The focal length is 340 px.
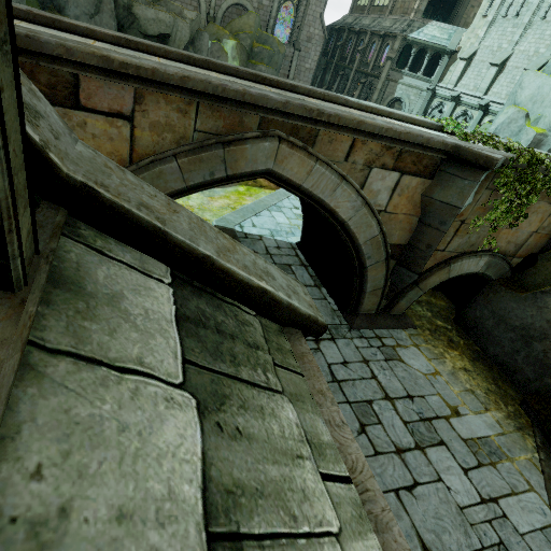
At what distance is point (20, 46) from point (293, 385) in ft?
17.6

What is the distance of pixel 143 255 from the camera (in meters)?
1.99

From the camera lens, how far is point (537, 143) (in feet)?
77.6

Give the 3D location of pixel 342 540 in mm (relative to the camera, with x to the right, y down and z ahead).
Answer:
(290, 1166, 1533)

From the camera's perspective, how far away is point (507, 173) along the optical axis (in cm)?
824

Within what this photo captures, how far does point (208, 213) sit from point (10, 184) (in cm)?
1456

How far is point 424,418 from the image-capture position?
7772 millimetres

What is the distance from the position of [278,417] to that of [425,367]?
334 inches

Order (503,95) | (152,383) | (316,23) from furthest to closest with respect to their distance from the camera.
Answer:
1. (316,23)
2. (503,95)
3. (152,383)

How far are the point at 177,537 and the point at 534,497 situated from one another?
28.5ft

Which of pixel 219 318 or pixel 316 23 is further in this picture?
pixel 316 23

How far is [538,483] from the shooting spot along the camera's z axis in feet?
23.8

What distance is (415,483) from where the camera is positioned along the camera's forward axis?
6.41 meters

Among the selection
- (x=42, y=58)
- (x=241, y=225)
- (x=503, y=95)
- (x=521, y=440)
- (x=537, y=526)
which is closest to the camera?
(x=42, y=58)

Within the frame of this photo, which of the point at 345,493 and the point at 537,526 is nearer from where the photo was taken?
the point at 345,493

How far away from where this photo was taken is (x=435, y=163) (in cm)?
763

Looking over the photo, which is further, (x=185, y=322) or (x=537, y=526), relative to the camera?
(x=537, y=526)

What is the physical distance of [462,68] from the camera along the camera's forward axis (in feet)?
99.7

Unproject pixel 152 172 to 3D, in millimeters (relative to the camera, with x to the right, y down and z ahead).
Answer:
(-2096, -1735, 5702)

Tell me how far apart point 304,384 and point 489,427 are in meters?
7.89

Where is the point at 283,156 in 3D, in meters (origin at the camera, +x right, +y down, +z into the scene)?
(0.13, -2.16, 6.28)

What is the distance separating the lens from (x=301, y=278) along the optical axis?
1101cm

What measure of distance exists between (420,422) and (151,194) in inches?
301
